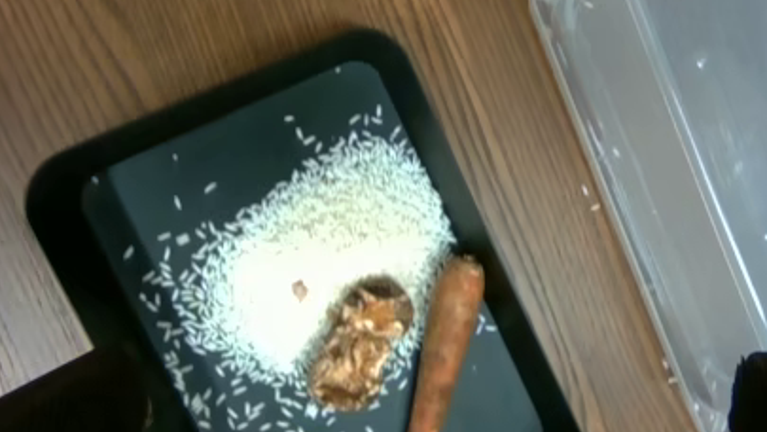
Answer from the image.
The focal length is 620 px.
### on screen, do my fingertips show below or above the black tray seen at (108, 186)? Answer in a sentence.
The fingertips appear below the black tray seen at (108, 186) in the picture.

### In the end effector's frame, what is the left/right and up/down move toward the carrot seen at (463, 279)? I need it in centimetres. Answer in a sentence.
The gripper should go 1.1 centimetres right and 12.7 centimetres down.

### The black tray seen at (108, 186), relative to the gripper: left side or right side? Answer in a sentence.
The answer is left.

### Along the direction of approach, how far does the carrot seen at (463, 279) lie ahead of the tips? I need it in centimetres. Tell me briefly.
19.3 centimetres ahead.

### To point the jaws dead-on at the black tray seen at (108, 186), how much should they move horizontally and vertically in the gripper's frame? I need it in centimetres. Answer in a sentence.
It's 16.8 centimetres left and 7.6 centimetres down.

